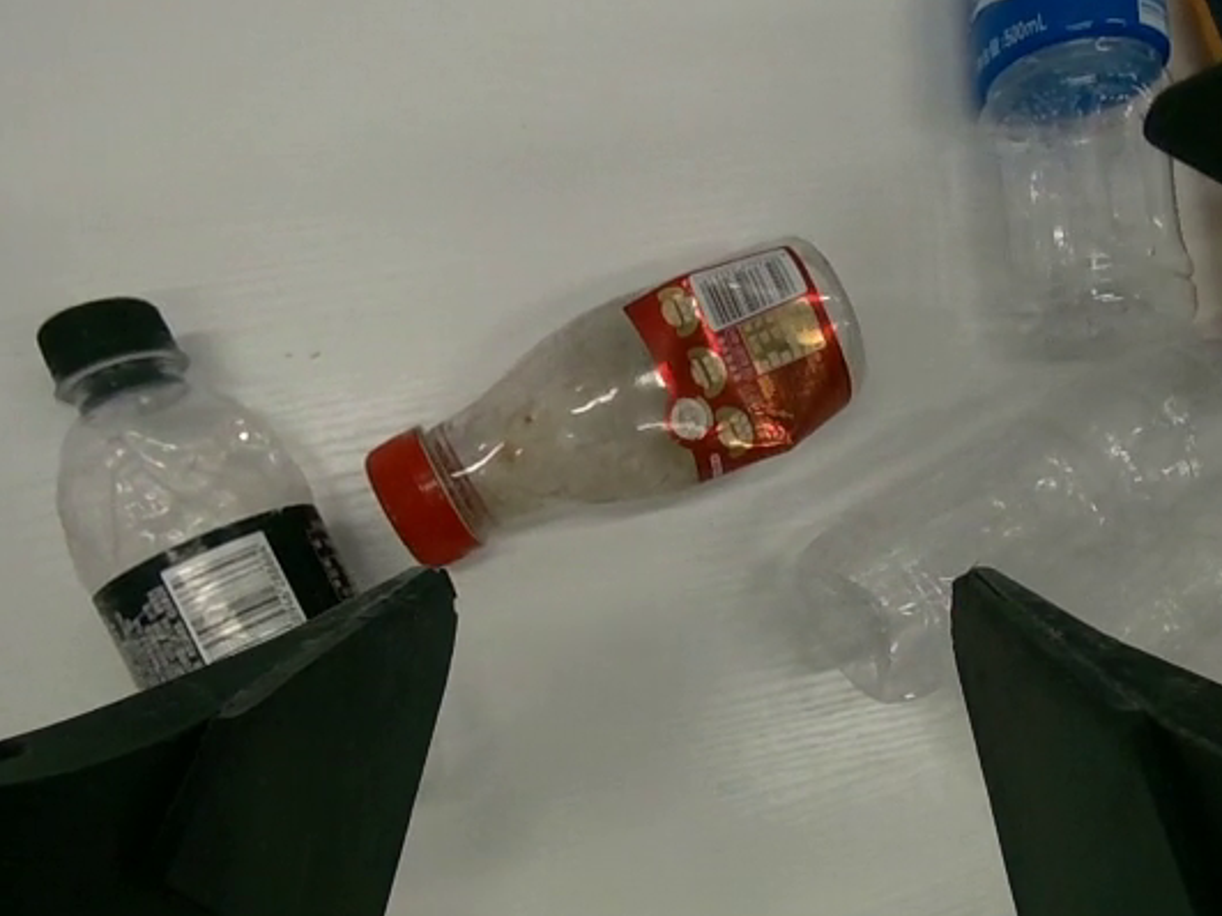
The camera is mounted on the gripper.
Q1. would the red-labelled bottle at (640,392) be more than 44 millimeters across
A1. Yes

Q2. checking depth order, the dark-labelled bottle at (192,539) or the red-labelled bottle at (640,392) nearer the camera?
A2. dark-labelled bottle

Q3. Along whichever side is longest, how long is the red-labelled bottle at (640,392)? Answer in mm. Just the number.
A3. 144

